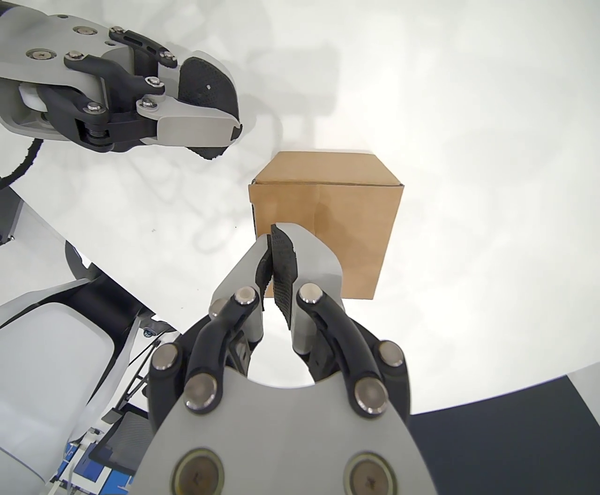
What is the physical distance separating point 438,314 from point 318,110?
0.261 m

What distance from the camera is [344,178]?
0.401ft

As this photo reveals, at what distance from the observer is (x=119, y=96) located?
0.339 feet

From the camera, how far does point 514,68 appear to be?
5.53 inches

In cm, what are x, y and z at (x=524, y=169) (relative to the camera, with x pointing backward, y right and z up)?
(-17.1, 19.1, 5.5)

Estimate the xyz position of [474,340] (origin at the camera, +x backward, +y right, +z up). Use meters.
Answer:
(-0.272, 0.233, -0.134)

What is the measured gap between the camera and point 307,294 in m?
0.084

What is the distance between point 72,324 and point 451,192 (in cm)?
55.0

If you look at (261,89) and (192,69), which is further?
(261,89)

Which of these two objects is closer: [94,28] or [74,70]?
[74,70]

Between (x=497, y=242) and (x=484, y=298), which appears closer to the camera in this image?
(x=497, y=242)

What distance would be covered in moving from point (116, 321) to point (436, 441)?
780 mm

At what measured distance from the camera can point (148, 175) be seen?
226 mm

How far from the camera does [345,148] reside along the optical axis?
0.618ft

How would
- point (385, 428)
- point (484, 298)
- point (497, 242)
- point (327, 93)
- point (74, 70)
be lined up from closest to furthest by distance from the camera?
point (385, 428)
point (74, 70)
point (327, 93)
point (497, 242)
point (484, 298)

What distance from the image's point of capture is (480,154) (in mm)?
172

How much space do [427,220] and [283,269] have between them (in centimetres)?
16.8

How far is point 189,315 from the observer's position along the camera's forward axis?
332 mm

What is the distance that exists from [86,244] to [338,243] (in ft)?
1.123

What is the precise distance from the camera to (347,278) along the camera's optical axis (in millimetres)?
151

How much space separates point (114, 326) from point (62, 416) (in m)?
0.338

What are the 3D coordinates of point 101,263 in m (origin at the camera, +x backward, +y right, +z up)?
(-0.305, -0.269, -0.038)

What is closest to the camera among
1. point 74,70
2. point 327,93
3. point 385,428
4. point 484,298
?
point 385,428
